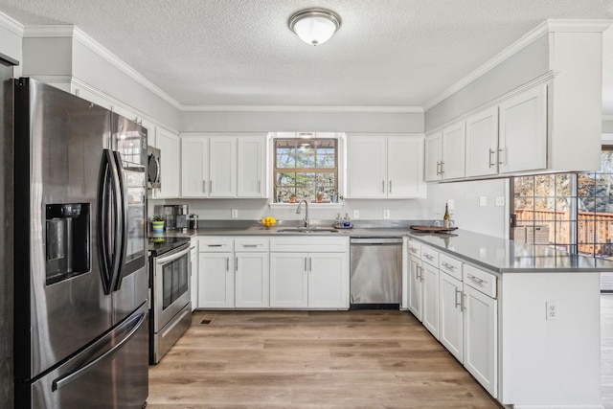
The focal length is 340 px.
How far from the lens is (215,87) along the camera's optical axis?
11.9 feet

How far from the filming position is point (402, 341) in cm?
308

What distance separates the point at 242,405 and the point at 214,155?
2.92m

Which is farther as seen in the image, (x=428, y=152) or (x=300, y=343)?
(x=428, y=152)

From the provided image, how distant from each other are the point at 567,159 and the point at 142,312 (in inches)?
113

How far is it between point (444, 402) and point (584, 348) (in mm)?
885

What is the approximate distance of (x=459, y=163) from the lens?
135 inches

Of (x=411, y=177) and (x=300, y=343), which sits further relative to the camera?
(x=411, y=177)

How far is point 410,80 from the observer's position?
339 centimetres

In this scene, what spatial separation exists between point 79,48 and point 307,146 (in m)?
2.77

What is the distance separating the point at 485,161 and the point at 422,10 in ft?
4.83

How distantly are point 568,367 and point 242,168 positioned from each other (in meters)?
3.54

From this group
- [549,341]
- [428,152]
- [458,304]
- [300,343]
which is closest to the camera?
[549,341]

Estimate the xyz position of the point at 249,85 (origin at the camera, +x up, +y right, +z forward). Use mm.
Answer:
(1245, -597, 3553)

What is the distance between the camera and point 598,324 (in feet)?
6.57

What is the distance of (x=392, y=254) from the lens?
12.6 feet

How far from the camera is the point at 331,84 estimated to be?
350 cm

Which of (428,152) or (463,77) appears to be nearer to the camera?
(463,77)

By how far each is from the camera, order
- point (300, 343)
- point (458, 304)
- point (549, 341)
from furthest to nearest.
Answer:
point (300, 343), point (458, 304), point (549, 341)

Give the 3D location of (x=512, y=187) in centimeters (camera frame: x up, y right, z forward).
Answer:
(21, 246, 405)

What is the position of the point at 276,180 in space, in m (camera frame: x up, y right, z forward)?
(0.33, -0.41, 4.62)

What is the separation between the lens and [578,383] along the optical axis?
2020 millimetres

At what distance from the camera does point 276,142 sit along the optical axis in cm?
462
